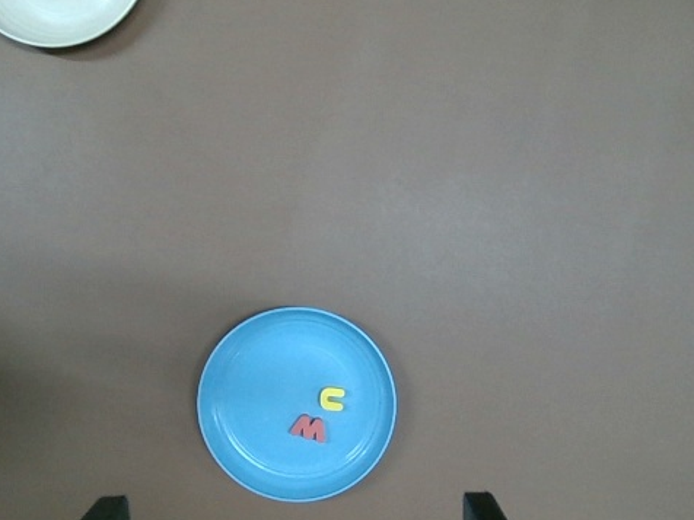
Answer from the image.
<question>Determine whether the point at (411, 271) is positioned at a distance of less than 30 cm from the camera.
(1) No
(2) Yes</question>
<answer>(1)</answer>
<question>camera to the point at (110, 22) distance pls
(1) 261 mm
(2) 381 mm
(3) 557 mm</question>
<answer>(3)</answer>
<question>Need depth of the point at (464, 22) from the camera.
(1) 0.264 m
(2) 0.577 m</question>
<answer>(2)</answer>
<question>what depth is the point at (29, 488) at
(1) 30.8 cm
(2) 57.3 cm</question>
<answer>(2)</answer>
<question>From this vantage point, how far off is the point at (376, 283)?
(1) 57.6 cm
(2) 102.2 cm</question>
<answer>(1)</answer>
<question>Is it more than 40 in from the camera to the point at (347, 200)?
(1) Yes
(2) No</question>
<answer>(2)</answer>
